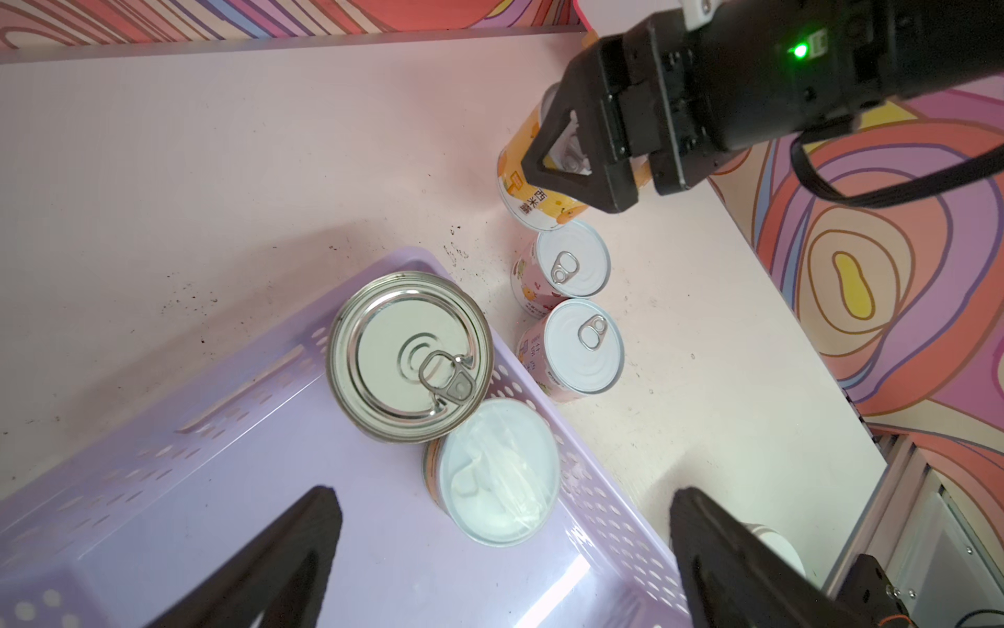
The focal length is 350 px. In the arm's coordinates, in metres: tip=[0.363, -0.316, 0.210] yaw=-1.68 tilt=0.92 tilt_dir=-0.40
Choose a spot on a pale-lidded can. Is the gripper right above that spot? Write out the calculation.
Pale-lidded can: at (498, 469)
Spot straight below the gripper: (414, 482)
Error right in the picture ≈ 0.036 m
Error up in the picture ≈ 0.008 m
Picture right, in the arm's axes = (cos(yaw), sin(yaw)) = (cos(-1.68), sin(-1.68)) = (-0.109, -0.994)
Picture up, in the arm's axes = (-sin(yaw), cos(yaw)) = (0.994, -0.109)
Move = error right × picture right + error up × picture up = 0.036 × (-0.109, -0.994) + 0.008 × (0.994, -0.109) = (0.004, -0.037) m
New position = tip + move = (0.363, -0.316) + (0.004, -0.037) = (0.367, -0.353) m
Distance to move = √(0.004² + (-0.037)²) = 0.037 m
Lined up (within 0.02 m)? 0.037 ≥ 0.02, so no
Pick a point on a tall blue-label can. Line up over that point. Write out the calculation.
Tall blue-label can: at (410, 355)
Spot straight below the gripper: (414, 482)
Error right in the picture ≈ -0.022 m
Error up in the picture ≈ 0.060 m
Picture right, in the arm's axes = (cos(yaw), sin(yaw)) = (cos(-1.68), sin(-1.68)) = (-0.109, -0.994)
Picture up, in the arm's axes = (-sin(yaw), cos(yaw)) = (0.994, -0.109)
Move = error right × picture right + error up × picture up = -0.022 × (-0.109, -0.994) + 0.060 × (0.994, -0.109) = (0.062, 0.015) m
New position = tip + move = (0.363, -0.316) + (0.062, 0.015) = (0.425, -0.301) m
Distance to move = √(0.062² + 0.015²) = 0.064 m
Already lined up (within 0.02 m)? 0.064 ≥ 0.02, so no
